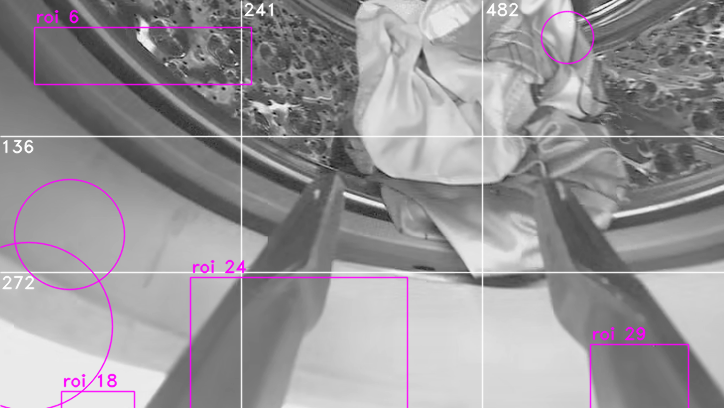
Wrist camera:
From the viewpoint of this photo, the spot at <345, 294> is 21.3 centimeters away.
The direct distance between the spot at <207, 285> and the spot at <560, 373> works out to 13.7 centimeters.
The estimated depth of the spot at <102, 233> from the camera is 17.6 centimeters.
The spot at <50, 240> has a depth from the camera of 16.1 centimeters.
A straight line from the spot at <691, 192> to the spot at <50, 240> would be 22.3 centimeters long.
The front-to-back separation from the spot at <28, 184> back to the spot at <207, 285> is 3.9 centimeters.
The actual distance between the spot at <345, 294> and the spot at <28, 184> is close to 11.4 centimeters.
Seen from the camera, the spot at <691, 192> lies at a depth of 17.7 centimeters.
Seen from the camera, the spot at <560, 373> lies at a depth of 18.4 centimeters.
